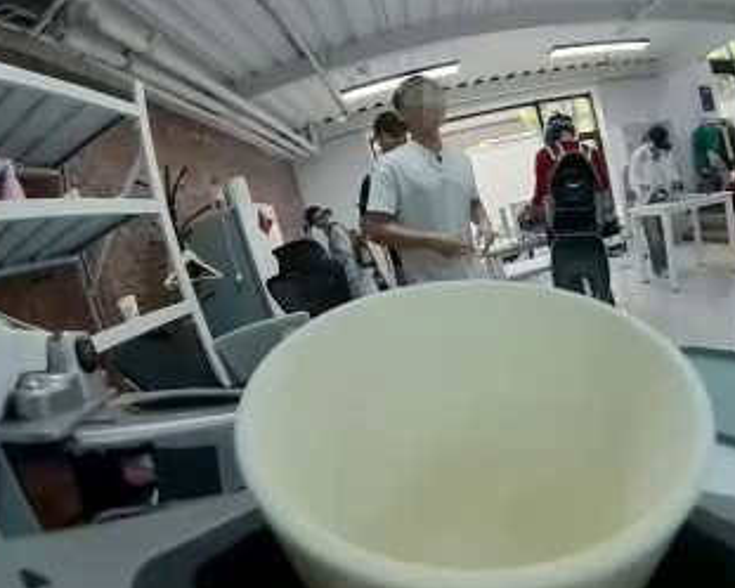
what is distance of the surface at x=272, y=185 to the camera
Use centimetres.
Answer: 434.0
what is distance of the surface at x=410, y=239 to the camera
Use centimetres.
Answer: 117.1
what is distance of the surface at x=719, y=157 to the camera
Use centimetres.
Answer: 349.8
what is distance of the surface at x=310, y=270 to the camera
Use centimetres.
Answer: 194.6
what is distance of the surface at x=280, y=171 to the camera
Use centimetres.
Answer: 466.7
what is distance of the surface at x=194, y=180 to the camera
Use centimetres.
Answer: 289.9
